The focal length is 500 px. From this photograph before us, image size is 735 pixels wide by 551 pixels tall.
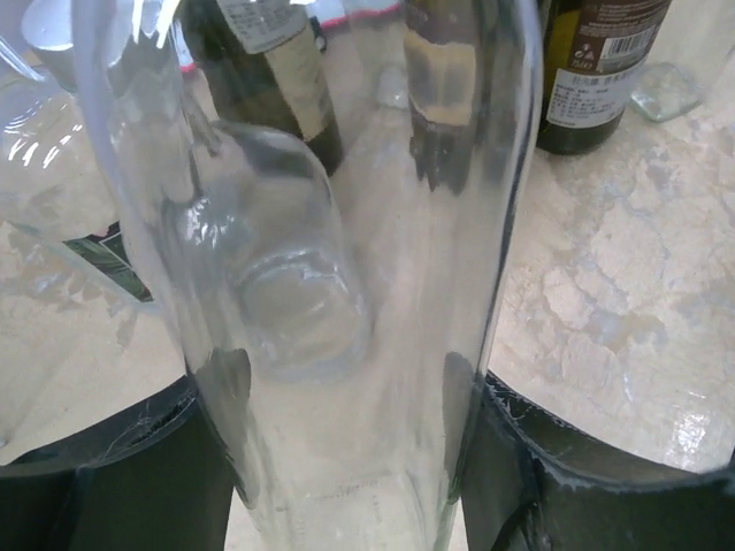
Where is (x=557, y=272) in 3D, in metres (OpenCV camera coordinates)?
(0.128, -0.002, 0.329)

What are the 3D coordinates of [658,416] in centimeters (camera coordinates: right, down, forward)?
(16.9, 8.2, 28.0)

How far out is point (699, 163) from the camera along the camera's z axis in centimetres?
35.0

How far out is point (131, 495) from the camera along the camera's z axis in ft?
0.237

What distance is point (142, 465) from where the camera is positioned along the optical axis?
7.5cm

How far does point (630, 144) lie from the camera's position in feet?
1.200

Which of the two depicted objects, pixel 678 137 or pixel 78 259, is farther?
pixel 678 137

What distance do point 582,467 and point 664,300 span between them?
293 millimetres

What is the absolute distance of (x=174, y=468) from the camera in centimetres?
8.8

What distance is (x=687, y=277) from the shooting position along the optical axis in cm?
31.5

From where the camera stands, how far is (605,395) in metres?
0.290

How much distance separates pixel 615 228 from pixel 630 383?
109mm

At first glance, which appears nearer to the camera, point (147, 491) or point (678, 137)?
point (147, 491)

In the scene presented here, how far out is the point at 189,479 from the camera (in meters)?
0.094

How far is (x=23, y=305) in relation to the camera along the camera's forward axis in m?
0.379

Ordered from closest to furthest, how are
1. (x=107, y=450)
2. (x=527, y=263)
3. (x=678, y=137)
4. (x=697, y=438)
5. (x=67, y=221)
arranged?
1. (x=107, y=450)
2. (x=67, y=221)
3. (x=697, y=438)
4. (x=527, y=263)
5. (x=678, y=137)

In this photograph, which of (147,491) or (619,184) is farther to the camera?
(619,184)

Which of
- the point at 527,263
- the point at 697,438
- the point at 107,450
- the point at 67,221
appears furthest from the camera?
the point at 527,263

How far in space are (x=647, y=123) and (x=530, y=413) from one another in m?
0.362

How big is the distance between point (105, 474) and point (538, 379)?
0.904ft

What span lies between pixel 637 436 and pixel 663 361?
0.049 meters

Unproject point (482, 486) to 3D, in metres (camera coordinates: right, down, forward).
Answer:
(0.025, 0.045, 0.105)

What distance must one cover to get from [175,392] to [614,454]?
0.086 meters
